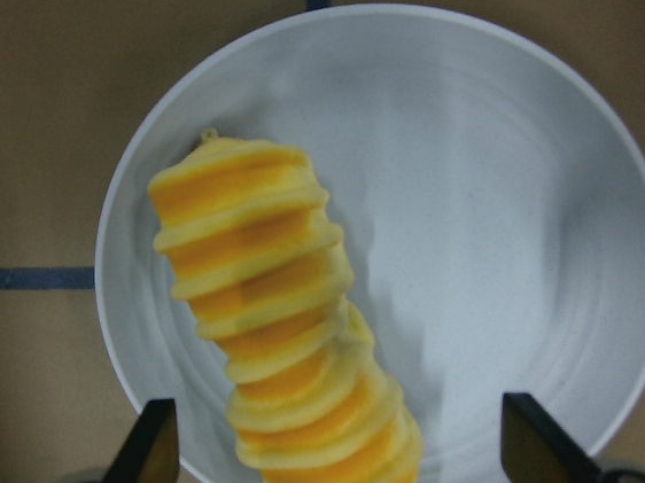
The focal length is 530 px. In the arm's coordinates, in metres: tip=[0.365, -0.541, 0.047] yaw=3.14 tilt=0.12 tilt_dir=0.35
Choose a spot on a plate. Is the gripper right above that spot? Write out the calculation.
Plate: at (494, 203)
Spot straight below the gripper: (337, 383)
Offset right in the picture ≈ 0.058 m
Offset up in the picture ≈ 0.054 m
Picture right, in the arm's axes = (cos(yaw), sin(yaw)) = (cos(3.14), sin(3.14)) = (-1.000, 0.002)
Picture up, in the arm's axes = (-sin(yaw), cos(yaw)) = (-0.002, -1.000)
Move = offset right × picture right + offset up × picture up = 0.058 × (-1.000, 0.002) + 0.054 × (-0.002, -1.000) = (-0.058, -0.054) m
New position = tip + move = (0.365, -0.541) + (-0.058, -0.054) = (0.307, -0.595) m
Distance to move = √((-0.058)² + (-0.054)²) = 0.079 m
Lined up (within 0.02 m)? 0.079 ≥ 0.02, so no
